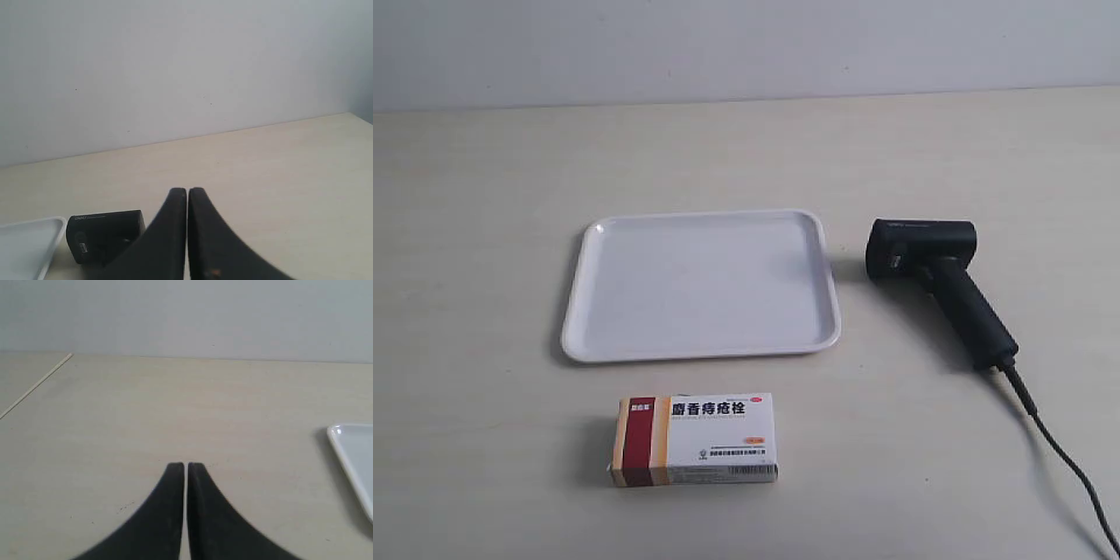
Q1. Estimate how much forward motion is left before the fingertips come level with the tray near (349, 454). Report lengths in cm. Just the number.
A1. 24.1

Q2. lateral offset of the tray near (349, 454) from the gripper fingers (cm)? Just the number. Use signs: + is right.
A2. 21.9

